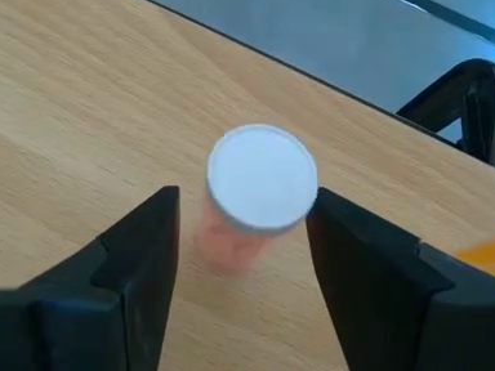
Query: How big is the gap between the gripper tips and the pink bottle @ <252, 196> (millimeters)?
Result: The gap is 18 mm.
